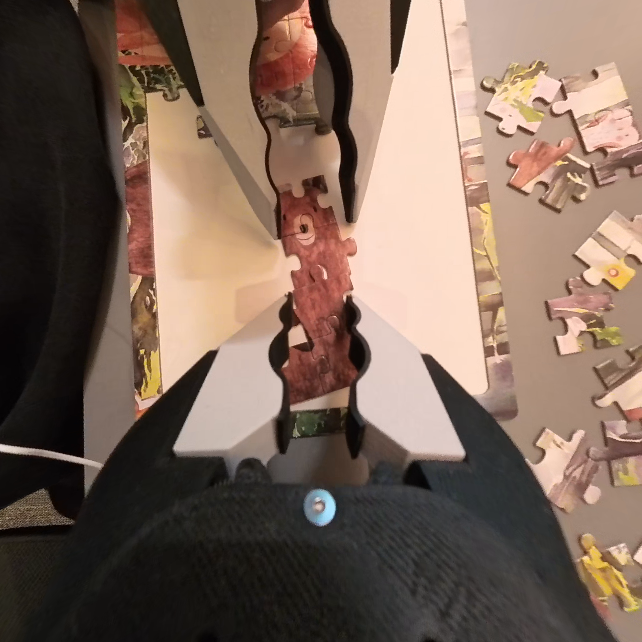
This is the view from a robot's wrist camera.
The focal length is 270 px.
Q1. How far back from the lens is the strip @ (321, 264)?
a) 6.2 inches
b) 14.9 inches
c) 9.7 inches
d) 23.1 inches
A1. a)

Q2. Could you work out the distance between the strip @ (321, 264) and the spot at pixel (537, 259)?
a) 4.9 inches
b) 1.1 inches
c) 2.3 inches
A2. a)

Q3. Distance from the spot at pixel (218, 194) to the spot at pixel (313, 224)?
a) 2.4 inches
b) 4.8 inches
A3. a)

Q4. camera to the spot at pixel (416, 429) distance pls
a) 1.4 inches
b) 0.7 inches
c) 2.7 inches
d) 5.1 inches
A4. c)

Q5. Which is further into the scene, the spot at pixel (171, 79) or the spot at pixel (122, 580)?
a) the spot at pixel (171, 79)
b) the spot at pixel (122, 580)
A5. a)

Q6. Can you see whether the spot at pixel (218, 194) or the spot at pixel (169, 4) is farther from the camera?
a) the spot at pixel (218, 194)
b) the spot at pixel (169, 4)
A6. a)

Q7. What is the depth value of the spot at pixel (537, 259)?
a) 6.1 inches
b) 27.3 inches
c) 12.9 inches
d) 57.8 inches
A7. a)

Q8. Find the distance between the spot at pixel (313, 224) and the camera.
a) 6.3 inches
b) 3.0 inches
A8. a)

